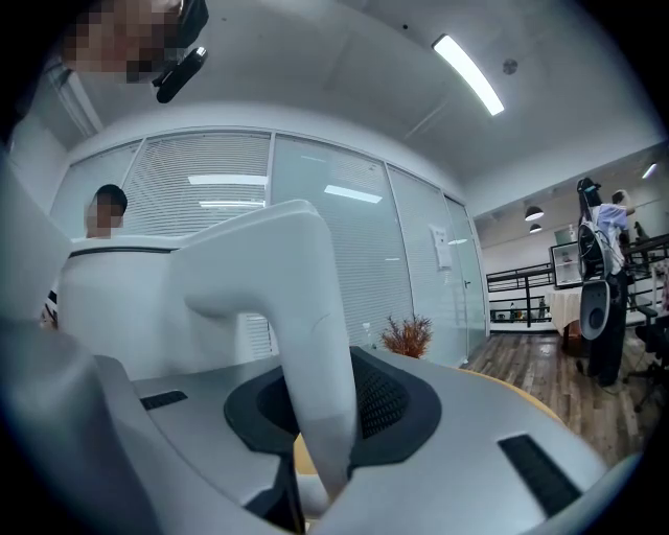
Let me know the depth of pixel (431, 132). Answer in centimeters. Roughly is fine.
186 cm.
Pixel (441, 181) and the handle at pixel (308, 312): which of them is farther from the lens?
Pixel (441, 181).
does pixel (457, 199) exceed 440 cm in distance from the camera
No.
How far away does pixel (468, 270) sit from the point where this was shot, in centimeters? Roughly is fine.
178 cm.
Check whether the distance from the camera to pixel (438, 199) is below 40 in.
No.
